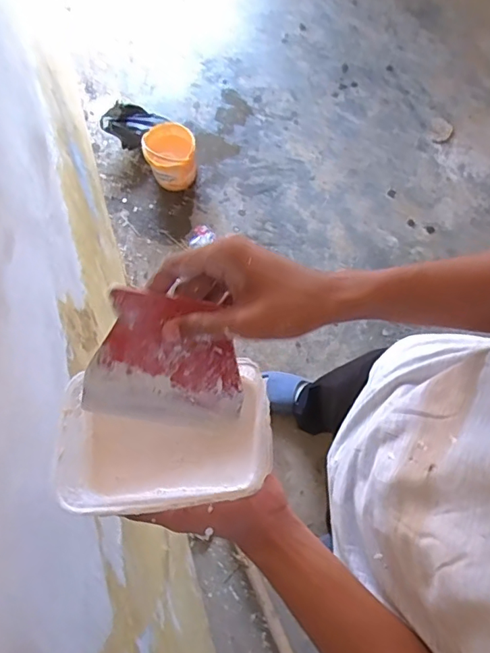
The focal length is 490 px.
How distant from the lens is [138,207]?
1659 millimetres

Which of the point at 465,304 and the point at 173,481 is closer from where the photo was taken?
the point at 465,304

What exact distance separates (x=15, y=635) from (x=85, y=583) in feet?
0.59

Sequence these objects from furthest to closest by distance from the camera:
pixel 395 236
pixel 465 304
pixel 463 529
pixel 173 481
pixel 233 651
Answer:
pixel 395 236
pixel 233 651
pixel 173 481
pixel 465 304
pixel 463 529

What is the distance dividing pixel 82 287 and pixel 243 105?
1.08 meters

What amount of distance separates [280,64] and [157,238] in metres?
0.79

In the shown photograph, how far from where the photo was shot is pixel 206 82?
174.7 centimetres

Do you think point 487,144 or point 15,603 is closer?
point 15,603

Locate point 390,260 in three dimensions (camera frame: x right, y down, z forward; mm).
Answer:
(479, -219, 1626)

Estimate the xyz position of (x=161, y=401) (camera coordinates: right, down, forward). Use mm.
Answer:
(-66, 60, 391)

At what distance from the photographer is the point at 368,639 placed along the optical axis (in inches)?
14.57

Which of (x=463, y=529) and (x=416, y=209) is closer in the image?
(x=463, y=529)

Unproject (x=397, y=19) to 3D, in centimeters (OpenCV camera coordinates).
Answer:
(56.9, -114.9, 184.6)

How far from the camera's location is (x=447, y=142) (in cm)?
172.3

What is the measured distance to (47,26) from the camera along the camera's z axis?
73.31 inches

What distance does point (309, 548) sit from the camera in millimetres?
413

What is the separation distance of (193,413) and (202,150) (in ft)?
4.77

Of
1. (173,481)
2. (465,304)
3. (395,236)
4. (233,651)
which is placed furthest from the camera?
(395,236)

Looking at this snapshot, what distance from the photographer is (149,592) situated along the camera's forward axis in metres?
0.87

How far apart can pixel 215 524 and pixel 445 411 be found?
0.680ft

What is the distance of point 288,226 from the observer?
1.64m

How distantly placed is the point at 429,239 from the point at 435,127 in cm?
43.4

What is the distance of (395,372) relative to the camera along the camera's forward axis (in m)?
0.53
